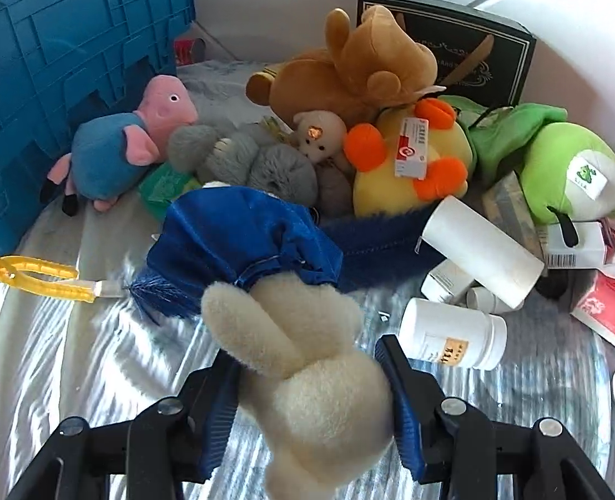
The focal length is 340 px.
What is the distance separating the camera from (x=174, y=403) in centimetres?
7.6

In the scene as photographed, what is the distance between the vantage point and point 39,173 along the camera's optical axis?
320 millimetres

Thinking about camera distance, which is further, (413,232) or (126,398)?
(413,232)

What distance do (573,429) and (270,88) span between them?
1.481 ft

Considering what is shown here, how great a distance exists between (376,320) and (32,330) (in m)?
0.35

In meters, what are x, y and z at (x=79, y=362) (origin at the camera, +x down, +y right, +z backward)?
(0.101, -0.208, -0.247)

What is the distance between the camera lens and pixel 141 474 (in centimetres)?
5.1

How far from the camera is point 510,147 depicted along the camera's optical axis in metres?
0.30

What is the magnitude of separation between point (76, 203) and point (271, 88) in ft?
0.93

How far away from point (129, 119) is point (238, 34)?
0.45 metres

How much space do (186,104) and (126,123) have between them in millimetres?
87

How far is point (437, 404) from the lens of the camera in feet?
0.25

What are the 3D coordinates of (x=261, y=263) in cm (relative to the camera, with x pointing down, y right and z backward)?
(0.4, -1.3, -9.8)

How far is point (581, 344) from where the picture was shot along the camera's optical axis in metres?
0.24

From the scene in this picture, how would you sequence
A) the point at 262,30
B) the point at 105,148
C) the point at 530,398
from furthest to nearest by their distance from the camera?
the point at 262,30 > the point at 105,148 > the point at 530,398

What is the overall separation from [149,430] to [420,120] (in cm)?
32.0

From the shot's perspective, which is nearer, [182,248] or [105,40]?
[182,248]

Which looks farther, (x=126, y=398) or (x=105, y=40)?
(x=105, y=40)

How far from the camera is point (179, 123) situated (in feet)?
1.26

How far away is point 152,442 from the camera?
0.06m

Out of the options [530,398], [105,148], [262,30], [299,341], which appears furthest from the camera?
[262,30]

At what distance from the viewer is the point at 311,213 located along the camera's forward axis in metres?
0.33

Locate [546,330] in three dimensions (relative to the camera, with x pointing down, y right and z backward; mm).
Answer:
(76, 228, -261)
